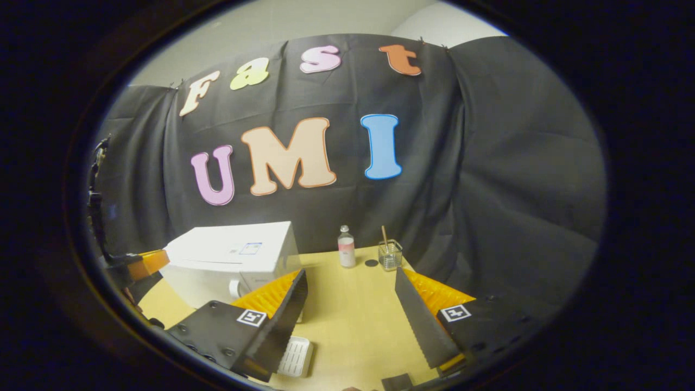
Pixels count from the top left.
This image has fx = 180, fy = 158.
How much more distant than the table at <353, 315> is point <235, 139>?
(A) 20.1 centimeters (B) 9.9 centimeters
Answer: (A) 20.1 centimeters
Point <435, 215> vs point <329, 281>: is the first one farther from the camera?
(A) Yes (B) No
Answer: (A) Yes
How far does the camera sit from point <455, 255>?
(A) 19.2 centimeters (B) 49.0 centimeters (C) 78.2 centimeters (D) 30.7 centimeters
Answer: (C) 78.2 centimeters
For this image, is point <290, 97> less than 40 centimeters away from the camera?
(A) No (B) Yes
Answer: (A) No
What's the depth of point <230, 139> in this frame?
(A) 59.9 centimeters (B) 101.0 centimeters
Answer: (A) 59.9 centimeters
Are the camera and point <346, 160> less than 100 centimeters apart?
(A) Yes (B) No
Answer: (A) Yes
